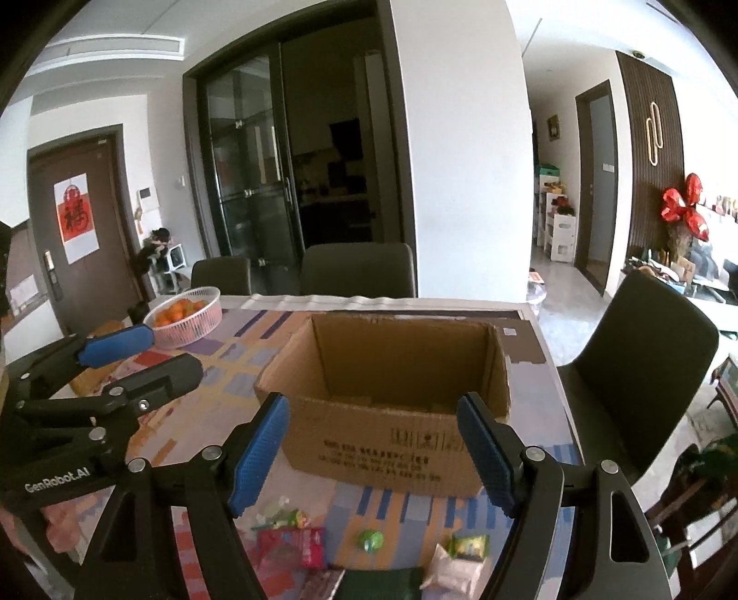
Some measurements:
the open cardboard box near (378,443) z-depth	23cm.
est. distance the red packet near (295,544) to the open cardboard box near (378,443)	15cm.
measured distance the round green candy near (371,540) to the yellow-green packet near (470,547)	10cm.
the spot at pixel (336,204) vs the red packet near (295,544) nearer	The red packet near (295,544).
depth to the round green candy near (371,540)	22cm.
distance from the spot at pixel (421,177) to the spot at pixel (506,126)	50cm.
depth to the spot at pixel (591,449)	47cm.
